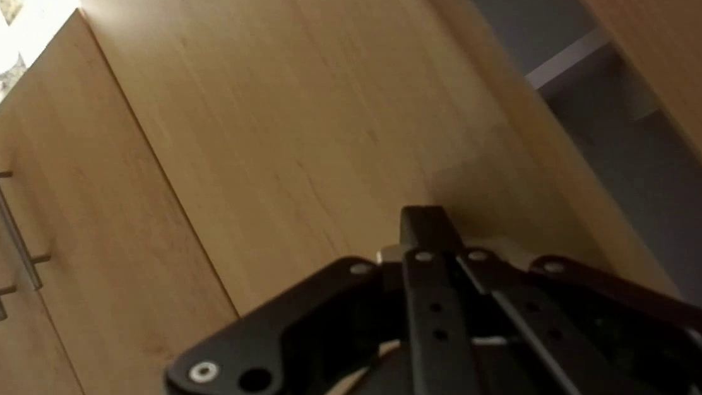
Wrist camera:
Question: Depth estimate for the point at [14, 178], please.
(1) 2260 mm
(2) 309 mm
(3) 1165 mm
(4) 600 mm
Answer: 4

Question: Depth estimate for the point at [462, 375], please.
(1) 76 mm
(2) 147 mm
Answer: 1

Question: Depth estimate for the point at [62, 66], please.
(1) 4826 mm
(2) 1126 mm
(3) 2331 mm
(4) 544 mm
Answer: 4

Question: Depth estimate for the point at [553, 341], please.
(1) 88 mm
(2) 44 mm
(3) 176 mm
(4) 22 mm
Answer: 1

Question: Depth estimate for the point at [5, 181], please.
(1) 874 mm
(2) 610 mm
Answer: 2

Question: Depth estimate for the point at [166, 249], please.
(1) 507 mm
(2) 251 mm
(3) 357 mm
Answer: 1

